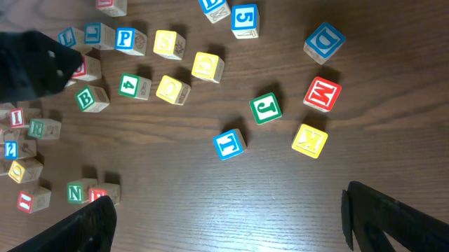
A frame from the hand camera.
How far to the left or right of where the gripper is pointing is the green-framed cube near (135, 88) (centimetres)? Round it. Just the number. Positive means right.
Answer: -12
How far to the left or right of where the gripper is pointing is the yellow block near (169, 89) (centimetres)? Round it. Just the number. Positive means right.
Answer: -7
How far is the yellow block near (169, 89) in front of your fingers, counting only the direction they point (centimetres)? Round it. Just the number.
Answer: 22
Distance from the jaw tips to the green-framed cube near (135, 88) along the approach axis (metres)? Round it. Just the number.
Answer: 0.23
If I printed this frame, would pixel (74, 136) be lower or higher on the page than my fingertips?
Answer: higher
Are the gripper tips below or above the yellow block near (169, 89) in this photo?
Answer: below
